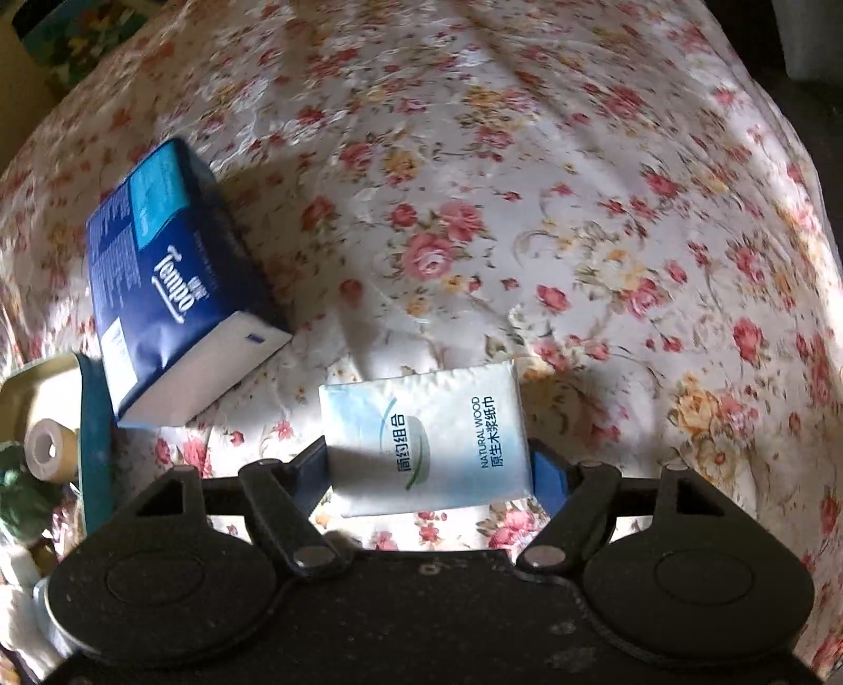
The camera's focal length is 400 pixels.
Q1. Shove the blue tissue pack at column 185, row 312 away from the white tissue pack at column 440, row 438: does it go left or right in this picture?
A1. left

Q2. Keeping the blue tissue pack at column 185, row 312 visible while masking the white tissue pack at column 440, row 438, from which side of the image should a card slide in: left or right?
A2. right

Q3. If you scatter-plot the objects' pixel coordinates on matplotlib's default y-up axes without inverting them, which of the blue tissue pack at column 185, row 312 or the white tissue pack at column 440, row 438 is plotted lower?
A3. the blue tissue pack

